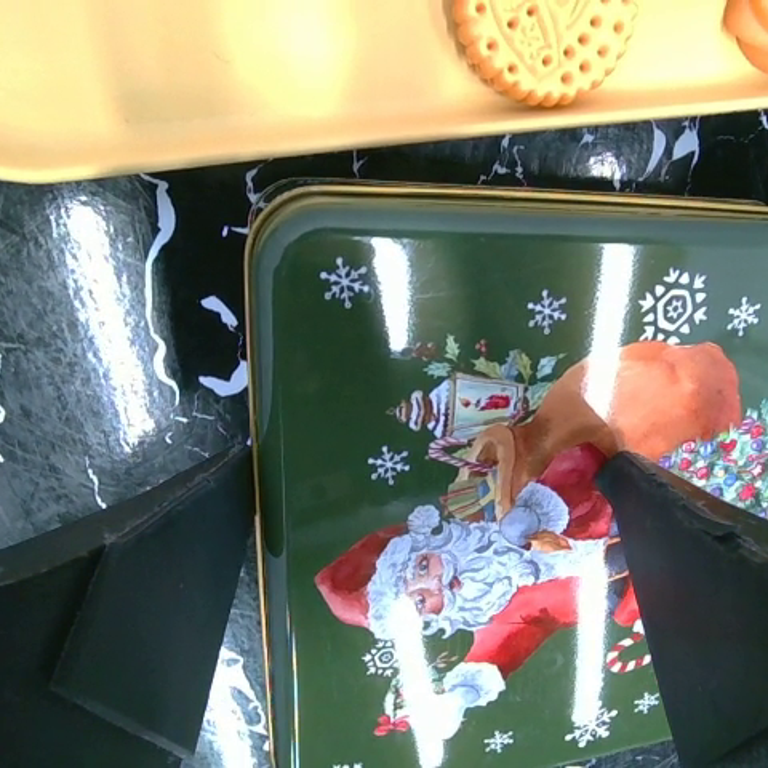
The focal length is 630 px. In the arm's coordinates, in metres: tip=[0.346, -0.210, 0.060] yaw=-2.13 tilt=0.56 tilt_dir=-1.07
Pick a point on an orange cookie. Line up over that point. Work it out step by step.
Orange cookie: pixel (543, 52)
Spot straight below the gripper: (436, 470)
Gap right in the picture ≈ 0.037 m
Gap up in the picture ≈ 0.094 m
Picture right, in the arm's axes = (cos(yaw), sin(yaw)) = (cos(-2.13), sin(-2.13)) = (-0.531, -0.848)
Picture up, in the arm's axes = (-sin(yaw), cos(yaw)) = (0.848, -0.531)
Move = gap right * picture right + gap up * picture up = 0.037 * (-0.531, -0.848) + 0.094 * (0.848, -0.531) = (0.060, -0.081) m
Target = tip + move = (0.346, -0.210) + (0.060, -0.081) = (0.406, -0.291) m
Length of the move = sqrt(0.060^2 + (-0.081)^2) = 0.101 m
Lined up to begin with (within 0.02 m)? 0.101 >= 0.02, so no
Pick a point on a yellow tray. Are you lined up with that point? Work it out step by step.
Yellow tray: pixel (48, 88)
Spot straight below the gripper: (436, 470)
Gap right in the picture ≈ -0.078 m
Gap up in the picture ≈ 0.083 m
Picture right, in the arm's axes = (cos(yaw), sin(yaw)) = (cos(-2.13), sin(-2.13)) = (-0.531, -0.848)
Picture up, in the arm's axes = (-sin(yaw), cos(yaw)) = (0.848, -0.531)
Move = gap right * picture right + gap up * picture up = -0.078 * (-0.531, -0.848) + 0.083 * (0.848, -0.531) = (0.112, 0.022) m
Target = tip + move = (0.346, -0.210) + (0.112, 0.022) = (0.458, -0.188) m
Length of the move = sqrt(0.112^2 + 0.022^2) = 0.114 m
Lined up (within 0.02 m)? 0.114 >= 0.02, so no
